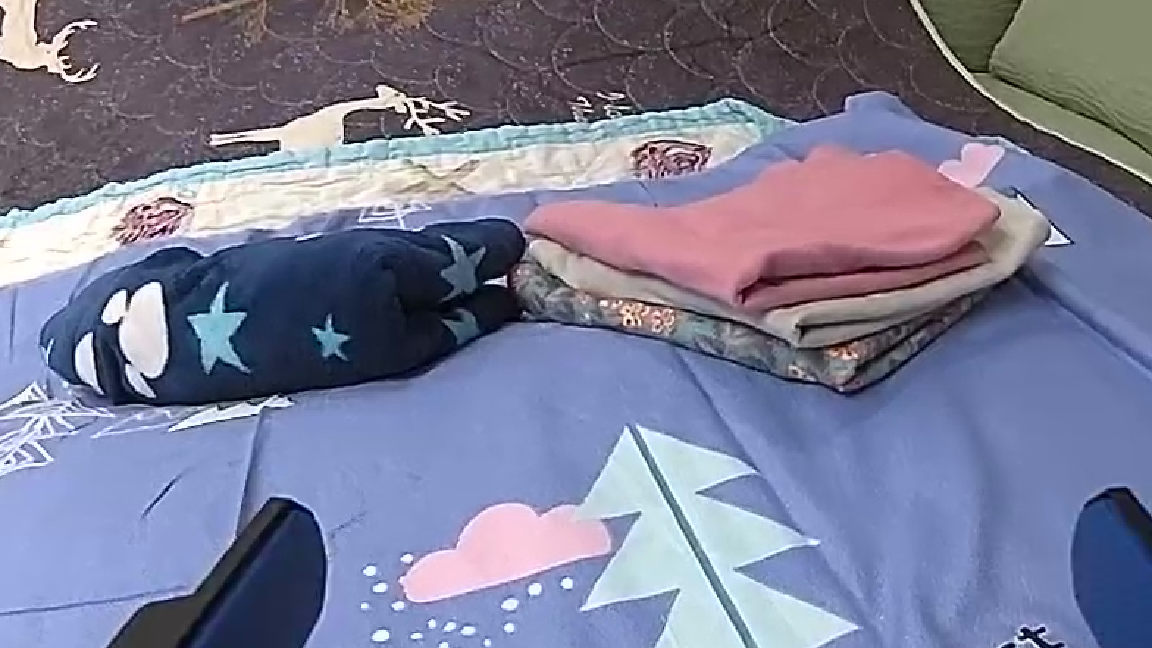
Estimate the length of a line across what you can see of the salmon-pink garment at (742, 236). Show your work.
Real size: about 22.5 cm
Edge pixels: (606, 263), (977, 192)
Size in pixels = sqrt((977 - 606)^2 + (263 - 192)^2) = 378 px
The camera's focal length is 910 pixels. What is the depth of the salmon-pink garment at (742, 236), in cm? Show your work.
Distance from the camera = focal length * real size / size in pixels = 910 * 22.5 / 378 = 54.2 cm
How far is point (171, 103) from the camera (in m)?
1.006
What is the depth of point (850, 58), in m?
1.203
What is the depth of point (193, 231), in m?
0.789
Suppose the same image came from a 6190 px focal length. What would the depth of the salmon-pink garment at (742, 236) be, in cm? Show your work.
Distance from the camera = focal length * real size / size in pixels = 6190 * 22.5 / 378 = 368.5 cm
